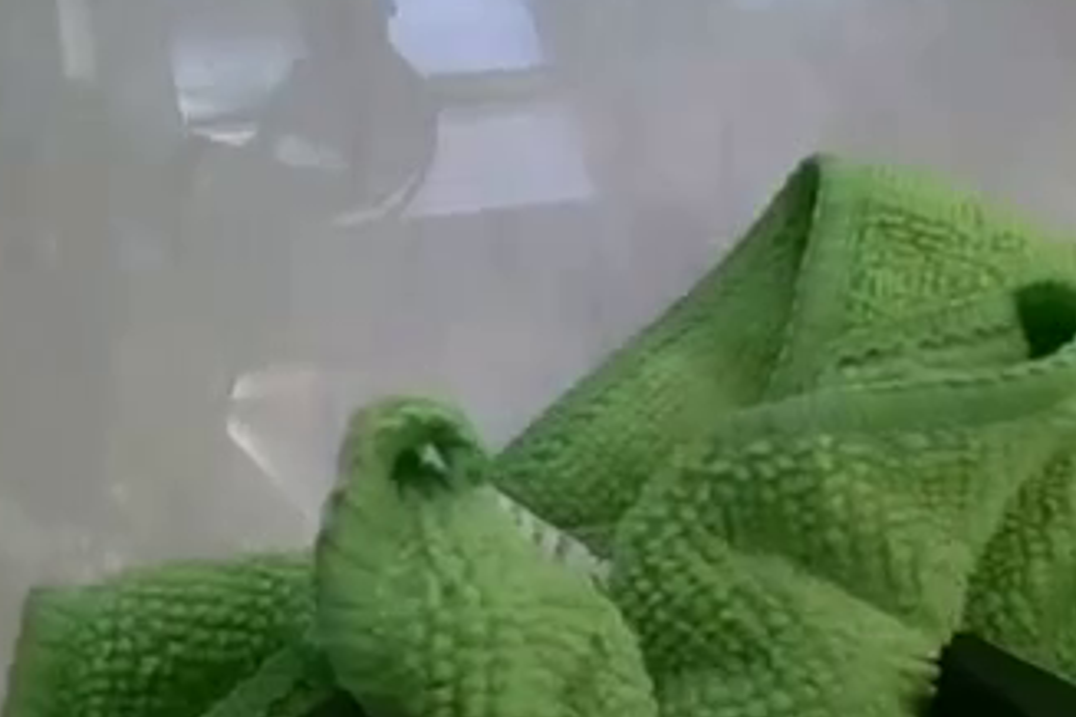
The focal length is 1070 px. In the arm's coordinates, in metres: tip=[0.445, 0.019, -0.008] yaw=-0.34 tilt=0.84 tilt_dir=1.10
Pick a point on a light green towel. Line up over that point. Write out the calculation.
Light green towel: pixel (847, 494)
Where the gripper would land: (693, 678)
Offset right in the image: about 0.009 m
Offset up in the image: about 0.011 m
Image right, in the arm's axes = (cos(yaw), sin(yaw)) = (cos(-0.34), sin(-0.34)) = (0.943, -0.333)
Image up, in the arm's axes = (-sin(yaw), cos(yaw)) = (0.333, 0.943)
Move = offset right * image right + offset up * image up = 0.009 * (0.943, -0.333) + 0.011 * (0.333, 0.943) = (0.012, 0.007) m
Goal = tip + move = (0.445, 0.019) + (0.012, 0.007) = (0.457, 0.026) m
Length of the move = sqrt(0.012^2 + 0.007^2) = 0.014 m
Lined up before the move (within 0.02 m)? 0.014 < 0.02, so yes
